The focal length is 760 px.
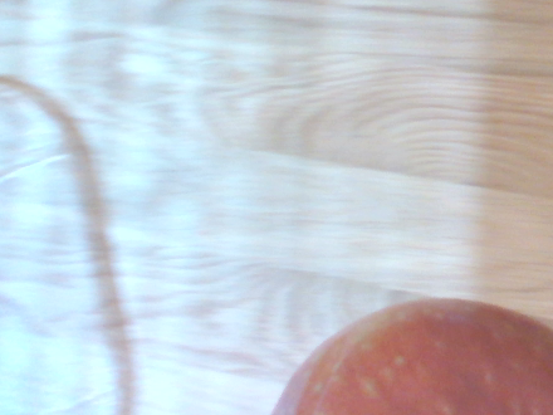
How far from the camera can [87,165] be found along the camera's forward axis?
344mm

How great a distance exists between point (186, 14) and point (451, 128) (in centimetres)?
12.9

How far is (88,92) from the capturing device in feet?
1.130

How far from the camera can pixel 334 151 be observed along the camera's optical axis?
0.334 m

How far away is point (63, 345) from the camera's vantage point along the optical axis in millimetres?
343

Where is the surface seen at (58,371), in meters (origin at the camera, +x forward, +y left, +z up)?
(0.343, 0.097, -0.072)

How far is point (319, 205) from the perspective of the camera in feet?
1.094

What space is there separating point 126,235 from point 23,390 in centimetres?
8.2

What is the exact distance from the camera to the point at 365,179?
0.332m

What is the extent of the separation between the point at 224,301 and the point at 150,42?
12.1cm

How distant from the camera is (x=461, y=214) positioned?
1.077 ft

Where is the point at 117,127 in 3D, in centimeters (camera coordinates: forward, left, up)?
(34.3, 7.2, 3.6)

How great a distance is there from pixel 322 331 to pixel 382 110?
0.100 meters

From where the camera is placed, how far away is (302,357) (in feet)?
1.089

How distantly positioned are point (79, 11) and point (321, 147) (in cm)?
12.8

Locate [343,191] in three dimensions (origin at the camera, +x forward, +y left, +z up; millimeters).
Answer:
(333, -29, 7)

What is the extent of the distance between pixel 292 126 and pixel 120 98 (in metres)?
0.080

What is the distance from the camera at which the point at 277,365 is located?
1.094 feet
